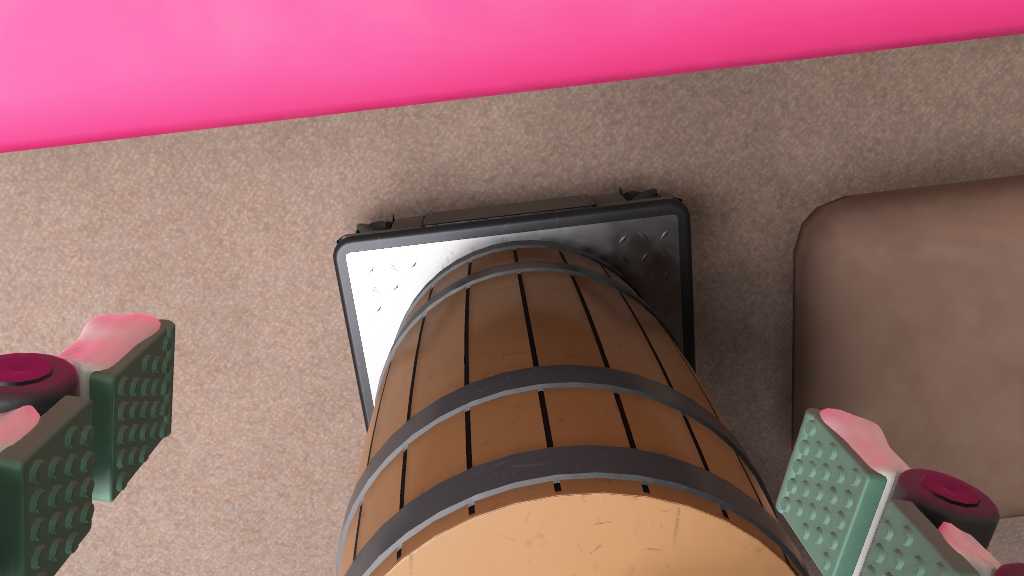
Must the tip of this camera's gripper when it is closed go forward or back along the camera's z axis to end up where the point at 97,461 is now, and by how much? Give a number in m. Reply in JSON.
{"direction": "back", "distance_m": 0.028}

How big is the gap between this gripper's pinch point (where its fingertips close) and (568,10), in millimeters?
280

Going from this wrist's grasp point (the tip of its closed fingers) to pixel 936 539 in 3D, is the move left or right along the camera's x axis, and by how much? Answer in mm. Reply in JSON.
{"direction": "right", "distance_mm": 64}

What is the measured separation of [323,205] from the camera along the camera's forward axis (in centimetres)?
116.9

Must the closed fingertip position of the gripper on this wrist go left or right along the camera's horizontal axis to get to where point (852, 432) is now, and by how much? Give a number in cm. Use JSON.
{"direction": "right", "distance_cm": 6.4}

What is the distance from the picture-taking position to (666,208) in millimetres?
1032

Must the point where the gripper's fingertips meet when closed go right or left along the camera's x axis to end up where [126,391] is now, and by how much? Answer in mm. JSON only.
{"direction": "left", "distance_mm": 55}

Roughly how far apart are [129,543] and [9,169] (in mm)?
647

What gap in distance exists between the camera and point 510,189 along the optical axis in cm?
117.5

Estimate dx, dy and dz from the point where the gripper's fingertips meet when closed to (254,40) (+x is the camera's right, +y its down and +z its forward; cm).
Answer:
(-11.9, -14.2, 22.6)

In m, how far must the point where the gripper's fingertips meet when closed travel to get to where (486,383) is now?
0.48

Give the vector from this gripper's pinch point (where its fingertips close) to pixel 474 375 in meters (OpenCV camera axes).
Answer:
(-0.028, 0.049, 0.509)

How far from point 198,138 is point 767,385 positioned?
38.07 inches

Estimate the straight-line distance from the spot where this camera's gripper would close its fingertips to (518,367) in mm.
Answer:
501

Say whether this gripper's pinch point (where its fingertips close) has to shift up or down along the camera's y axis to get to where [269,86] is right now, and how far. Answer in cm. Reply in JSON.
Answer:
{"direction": "up", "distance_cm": 12.5}

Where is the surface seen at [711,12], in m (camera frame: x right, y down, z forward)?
(0.097, -0.134, 0.383)

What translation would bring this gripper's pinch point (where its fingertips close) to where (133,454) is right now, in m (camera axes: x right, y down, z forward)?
(-0.058, 0.002, -0.021)

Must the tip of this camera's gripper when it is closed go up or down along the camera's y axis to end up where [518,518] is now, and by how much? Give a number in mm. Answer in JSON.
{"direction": "down", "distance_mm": 120}

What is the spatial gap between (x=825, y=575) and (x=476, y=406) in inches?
18.92

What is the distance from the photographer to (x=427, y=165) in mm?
1157
